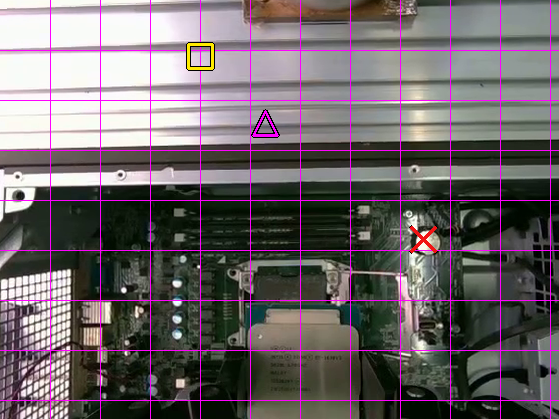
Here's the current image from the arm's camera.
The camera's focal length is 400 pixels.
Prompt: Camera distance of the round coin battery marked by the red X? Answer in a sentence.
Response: The camera is 0.325 metres from the round coin battery marked by the red X.

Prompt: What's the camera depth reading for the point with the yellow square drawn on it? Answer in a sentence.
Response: The depth is 0.365 metres.

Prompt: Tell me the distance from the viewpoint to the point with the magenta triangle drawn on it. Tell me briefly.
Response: Approximately 0.359 metres.

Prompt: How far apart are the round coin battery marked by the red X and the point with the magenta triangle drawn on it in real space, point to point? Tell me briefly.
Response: Looks like 0.170 metres.

